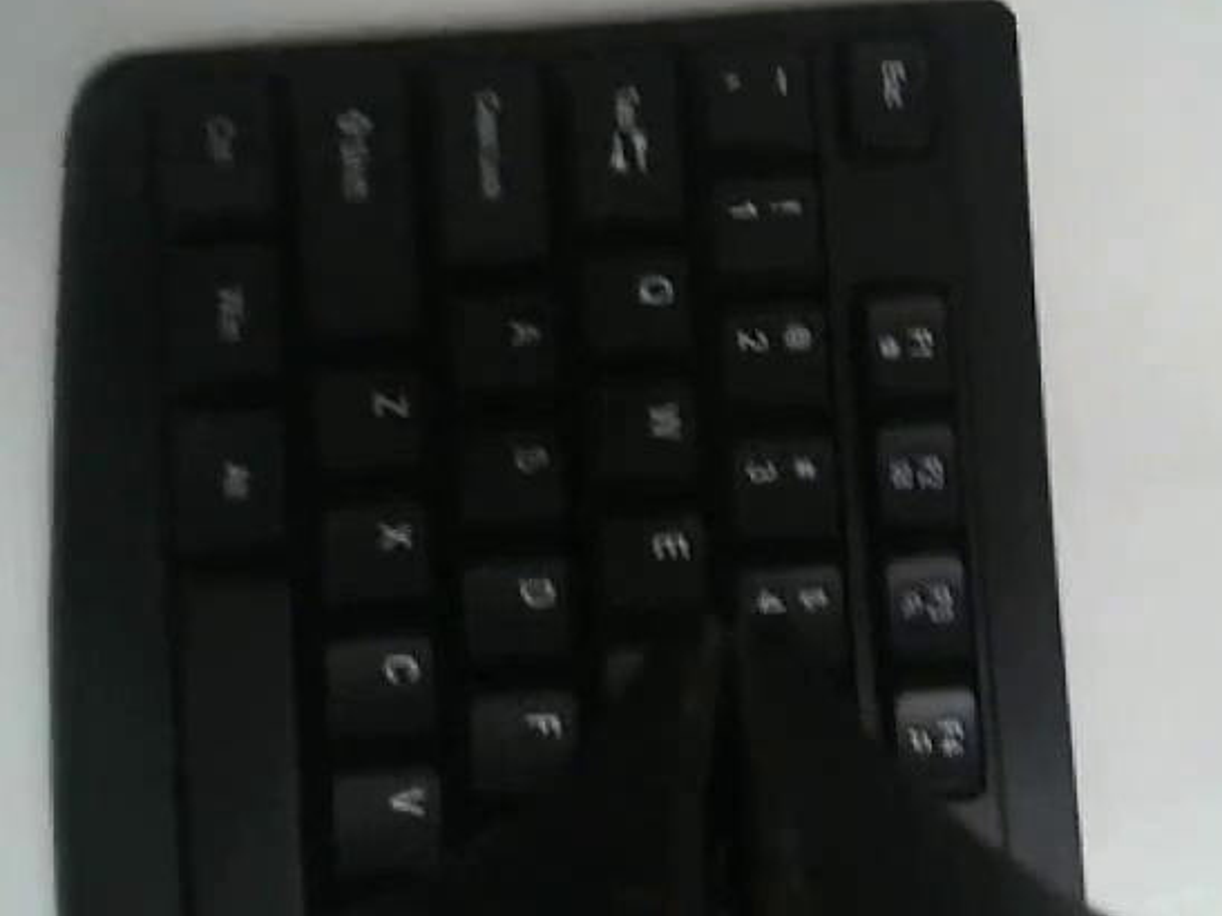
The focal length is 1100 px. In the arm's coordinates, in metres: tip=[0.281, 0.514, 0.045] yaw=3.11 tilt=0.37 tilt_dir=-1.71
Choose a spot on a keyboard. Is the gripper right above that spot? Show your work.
Keyboard: at (494, 356)
Where the gripper would land: (709, 690)
Gap right in the image ≈ -0.031 m
Gap up in the image ≈ 0.046 m
Image right, in the arm's axes = (cos(yaw), sin(yaw)) = (cos(3.11), sin(3.11)) = (-1.000, 0.032)
Image up, in the arm's axes = (-sin(yaw), cos(yaw)) = (-0.032, -1.000)
Move = gap right × image right + gap up × image up = -0.031 × (-1.000, 0.032) + 0.046 × (-0.032, -1.000) = (0.030, -0.047) m
Goal = tip + move = (0.281, 0.514) + (0.030, -0.047) = (0.311, 0.467) m
Distance to move = √(0.030² + (-0.047)²) = 0.056 m
Lined up (within 0.02 m)? 0.056 ≥ 0.02, so no
